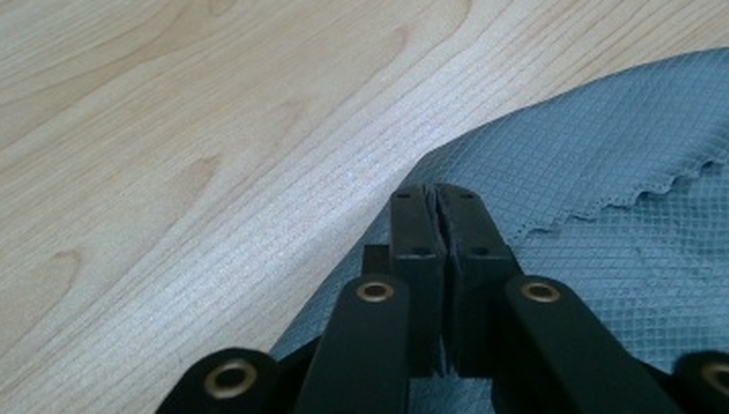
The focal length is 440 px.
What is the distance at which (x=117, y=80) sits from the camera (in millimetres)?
163

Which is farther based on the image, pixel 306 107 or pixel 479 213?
pixel 306 107

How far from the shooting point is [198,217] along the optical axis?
144 millimetres

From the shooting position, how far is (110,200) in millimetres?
147

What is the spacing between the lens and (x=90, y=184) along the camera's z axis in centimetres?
14.9

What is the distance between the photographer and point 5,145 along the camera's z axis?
6.12 inches

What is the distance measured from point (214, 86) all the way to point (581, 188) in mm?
127

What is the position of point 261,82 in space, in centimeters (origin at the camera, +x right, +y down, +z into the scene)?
(-3.7, -4.5, 16.0)

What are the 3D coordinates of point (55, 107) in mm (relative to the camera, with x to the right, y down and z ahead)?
(-109, -35, 160)

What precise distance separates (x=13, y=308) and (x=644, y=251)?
0.181 meters

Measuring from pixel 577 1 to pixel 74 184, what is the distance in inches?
7.63

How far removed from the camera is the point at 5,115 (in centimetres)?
16.0

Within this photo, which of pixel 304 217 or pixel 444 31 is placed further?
pixel 444 31

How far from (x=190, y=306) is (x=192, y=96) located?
74 mm

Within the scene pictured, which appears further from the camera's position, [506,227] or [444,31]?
[444,31]

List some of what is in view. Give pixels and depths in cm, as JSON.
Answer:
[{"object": "cloth", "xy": [648, 217], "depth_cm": 11.9}]

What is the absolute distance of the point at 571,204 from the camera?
12.4 centimetres

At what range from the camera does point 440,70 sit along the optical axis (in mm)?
158
